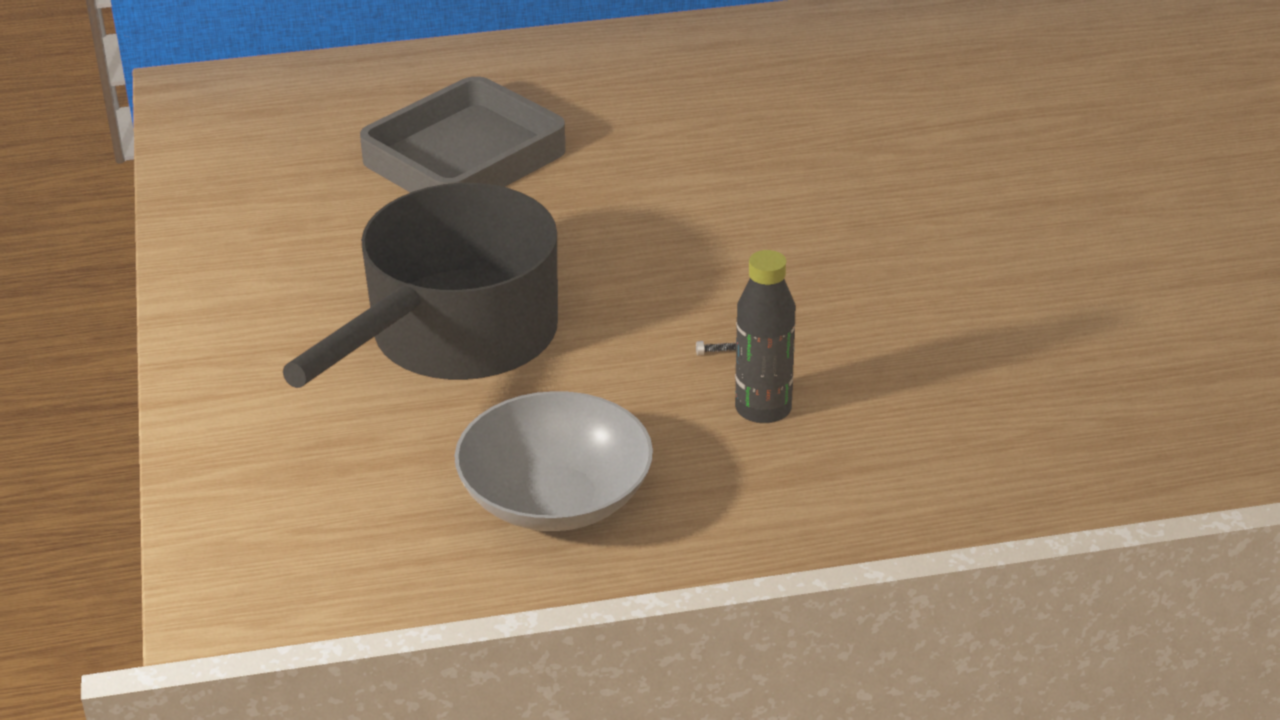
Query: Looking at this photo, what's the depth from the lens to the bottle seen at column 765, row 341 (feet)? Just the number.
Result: 5.8
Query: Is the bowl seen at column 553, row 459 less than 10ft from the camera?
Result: yes
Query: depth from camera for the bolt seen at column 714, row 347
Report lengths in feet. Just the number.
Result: 6.2
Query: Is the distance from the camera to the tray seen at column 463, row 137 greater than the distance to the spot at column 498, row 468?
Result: yes
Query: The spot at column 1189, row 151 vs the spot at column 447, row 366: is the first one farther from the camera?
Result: yes
